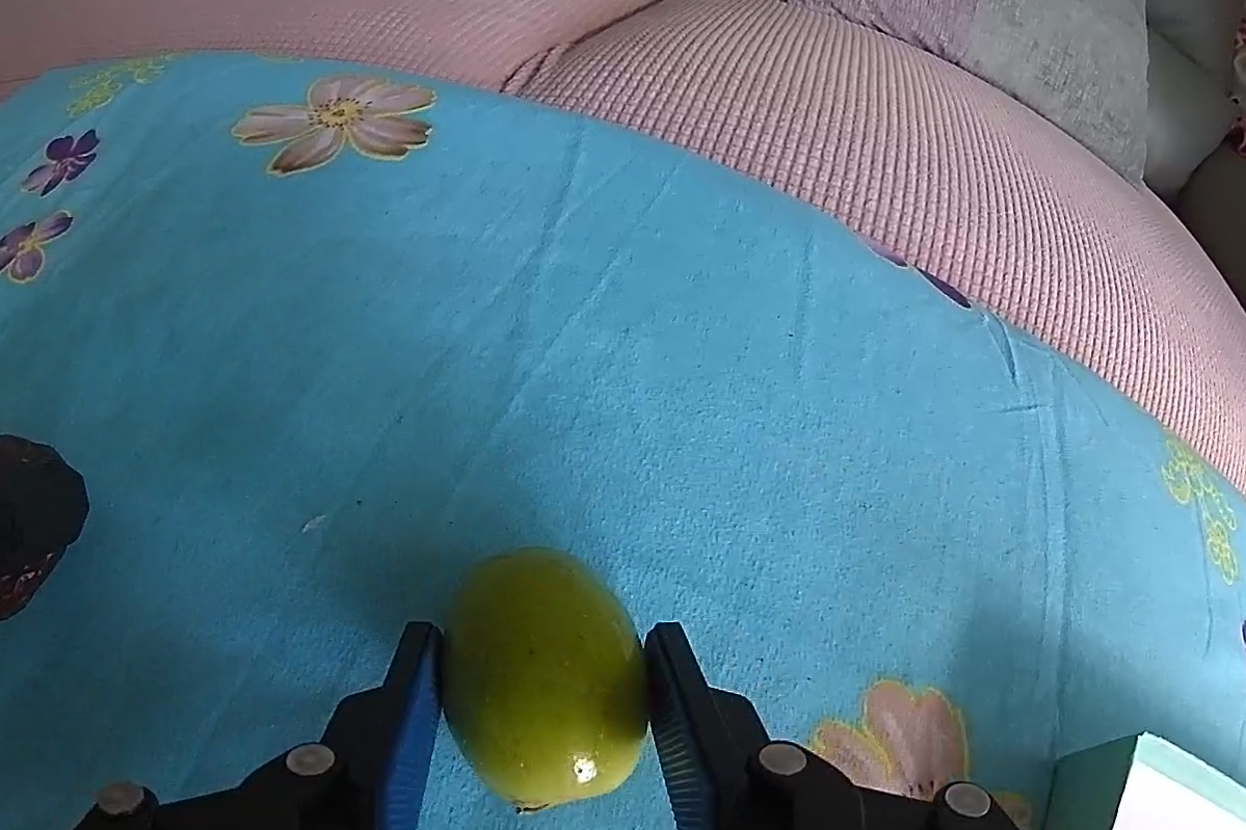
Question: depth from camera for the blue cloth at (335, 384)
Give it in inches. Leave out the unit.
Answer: 6.3

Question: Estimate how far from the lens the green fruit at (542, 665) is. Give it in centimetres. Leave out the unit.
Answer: 10.0

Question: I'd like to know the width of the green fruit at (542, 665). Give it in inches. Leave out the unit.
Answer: 1.4

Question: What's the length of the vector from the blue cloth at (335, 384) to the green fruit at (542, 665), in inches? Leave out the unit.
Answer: 3.8

